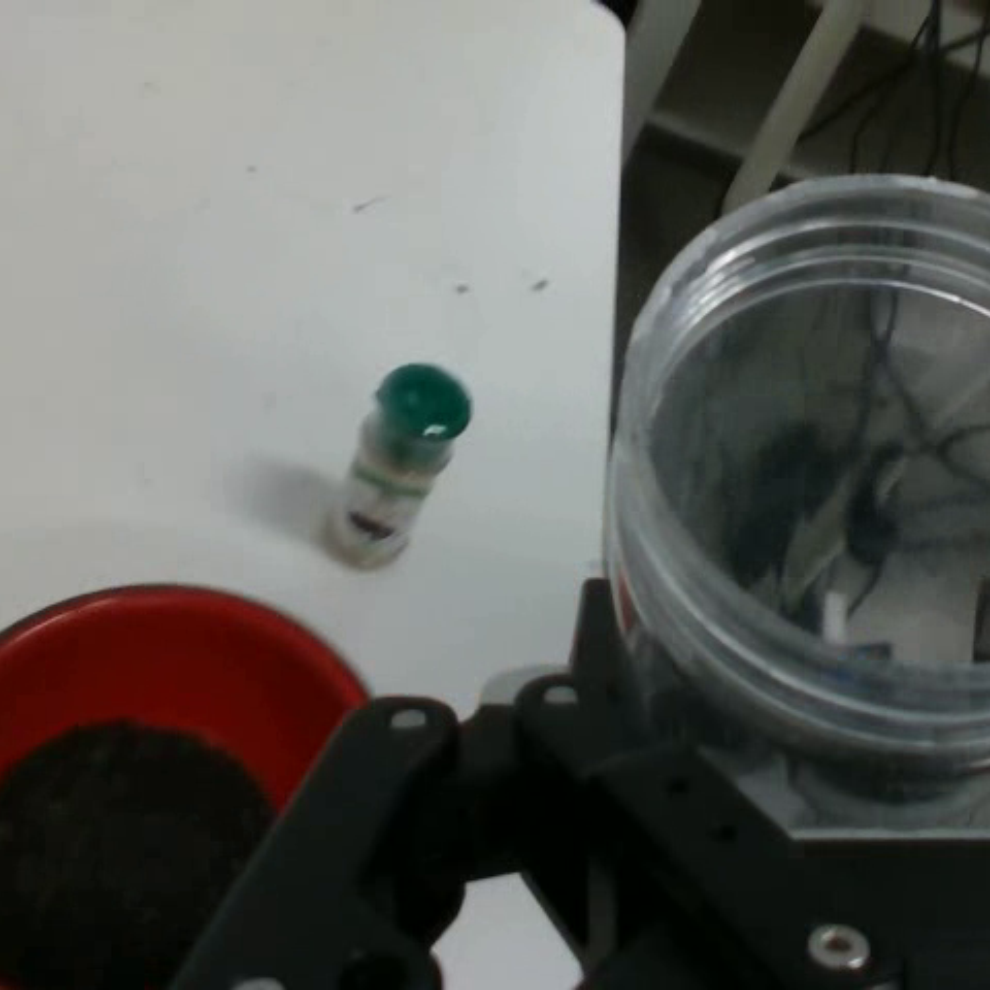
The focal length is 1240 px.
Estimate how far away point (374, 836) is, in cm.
12.0
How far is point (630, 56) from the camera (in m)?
1.294
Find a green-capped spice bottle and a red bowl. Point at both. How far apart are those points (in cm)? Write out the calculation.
Green-capped spice bottle: pixel (425, 411), depth ≈ 47.9 cm
Red bowl: pixel (215, 665), depth ≈ 45.8 cm
Offset across the image ≈ 12.0 cm
Depth offset = 47.9 - 45.8 = 2.1 cm
Total distance = √(offset across the image² + depth offset²) = √(12.0² + 2.1²) = 12.2 cm
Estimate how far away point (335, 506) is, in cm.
53.5
